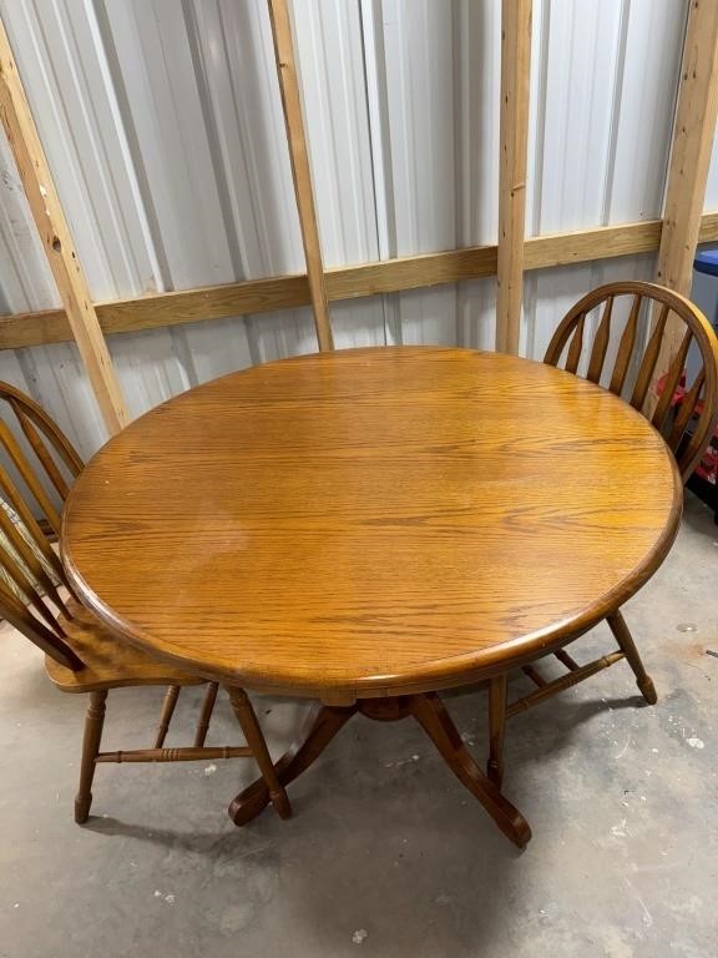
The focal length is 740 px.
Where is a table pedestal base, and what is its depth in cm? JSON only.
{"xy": [389, 712], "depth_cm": 167.3}
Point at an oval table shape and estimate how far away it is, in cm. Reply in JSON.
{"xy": [372, 532], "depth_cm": 130.1}
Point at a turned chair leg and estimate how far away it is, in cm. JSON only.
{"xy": [90, 754], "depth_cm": 173.5}
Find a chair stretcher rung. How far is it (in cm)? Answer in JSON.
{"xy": [176, 755], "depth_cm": 170.5}
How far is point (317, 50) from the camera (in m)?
2.18
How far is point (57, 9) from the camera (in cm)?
200.1
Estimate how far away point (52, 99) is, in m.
2.10
